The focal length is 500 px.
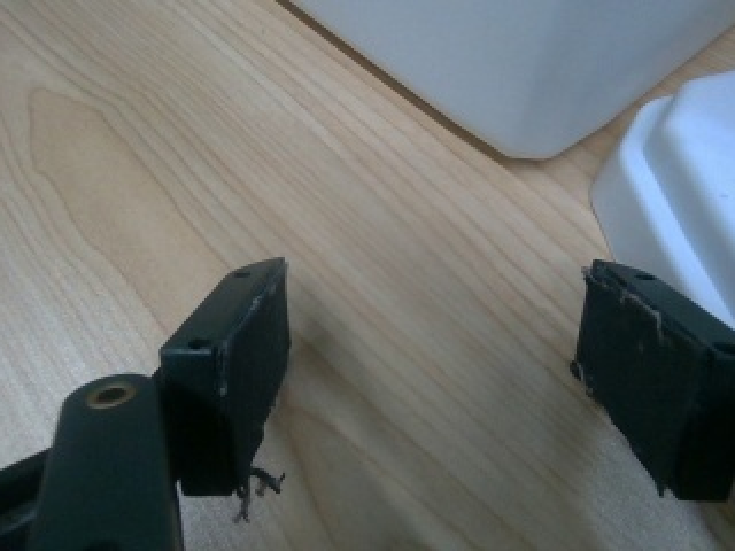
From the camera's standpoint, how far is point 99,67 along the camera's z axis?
156mm

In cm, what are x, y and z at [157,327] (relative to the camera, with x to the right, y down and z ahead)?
(-4.6, 1.1, 11.2)

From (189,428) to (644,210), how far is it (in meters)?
0.10

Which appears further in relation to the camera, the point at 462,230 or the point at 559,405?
the point at 462,230

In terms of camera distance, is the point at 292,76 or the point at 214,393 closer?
the point at 214,393

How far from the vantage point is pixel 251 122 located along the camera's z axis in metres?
0.14

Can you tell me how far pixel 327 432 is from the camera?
99 millimetres

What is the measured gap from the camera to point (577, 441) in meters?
0.10

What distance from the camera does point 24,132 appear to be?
14.4cm

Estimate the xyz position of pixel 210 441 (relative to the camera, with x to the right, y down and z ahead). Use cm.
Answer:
(-2.1, 2.2, 6.6)

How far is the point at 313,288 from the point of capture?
11.6 centimetres

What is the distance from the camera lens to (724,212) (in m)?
0.09

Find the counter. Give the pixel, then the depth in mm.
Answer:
(72, 173), 135 mm

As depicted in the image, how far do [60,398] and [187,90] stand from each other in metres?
0.09

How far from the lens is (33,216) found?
129 mm

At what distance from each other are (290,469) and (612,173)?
0.10 m

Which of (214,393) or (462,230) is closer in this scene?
(214,393)

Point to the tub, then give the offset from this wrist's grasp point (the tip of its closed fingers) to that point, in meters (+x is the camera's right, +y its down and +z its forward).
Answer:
(543, 70), offset (0.023, -0.049, -0.011)

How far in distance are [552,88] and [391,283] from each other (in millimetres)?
55
